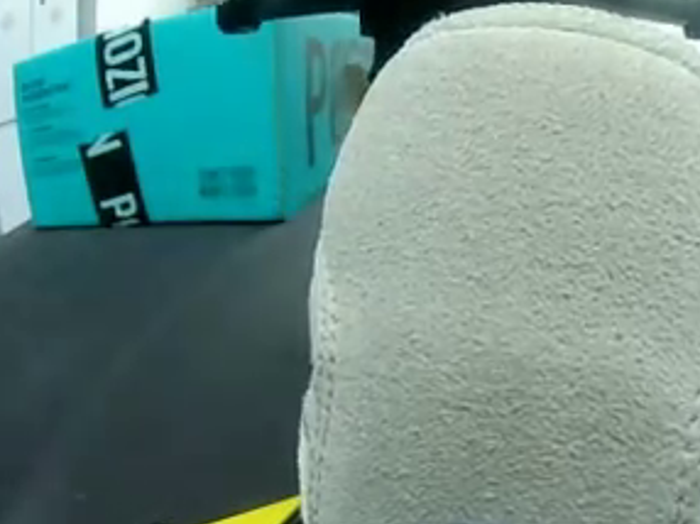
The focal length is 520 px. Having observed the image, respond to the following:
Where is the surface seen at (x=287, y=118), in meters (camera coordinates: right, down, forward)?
(-0.048, -0.102, 0.363)

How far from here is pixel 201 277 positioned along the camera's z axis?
0.976ft

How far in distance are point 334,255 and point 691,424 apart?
52 millimetres

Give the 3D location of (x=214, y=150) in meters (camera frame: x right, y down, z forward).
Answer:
(-0.102, -0.080, 0.364)

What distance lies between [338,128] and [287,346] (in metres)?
0.298

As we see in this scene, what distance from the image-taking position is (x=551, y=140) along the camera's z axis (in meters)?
0.059

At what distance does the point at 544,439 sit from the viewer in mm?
56

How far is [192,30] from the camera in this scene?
331 mm

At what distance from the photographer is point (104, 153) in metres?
0.387

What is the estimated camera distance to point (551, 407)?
0.056 meters

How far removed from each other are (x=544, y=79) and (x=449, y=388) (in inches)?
1.61

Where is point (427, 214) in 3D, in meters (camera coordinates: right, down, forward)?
(0.010, -0.006, 0.064)

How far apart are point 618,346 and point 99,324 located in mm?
263

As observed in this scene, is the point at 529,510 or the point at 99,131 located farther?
the point at 99,131

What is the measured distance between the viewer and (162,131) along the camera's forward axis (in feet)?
1.204

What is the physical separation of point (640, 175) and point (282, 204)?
1.078 feet

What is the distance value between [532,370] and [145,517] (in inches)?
5.32

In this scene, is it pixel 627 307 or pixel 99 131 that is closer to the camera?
pixel 627 307

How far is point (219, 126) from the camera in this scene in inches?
14.00

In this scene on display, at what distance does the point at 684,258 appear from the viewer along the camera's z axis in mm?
53
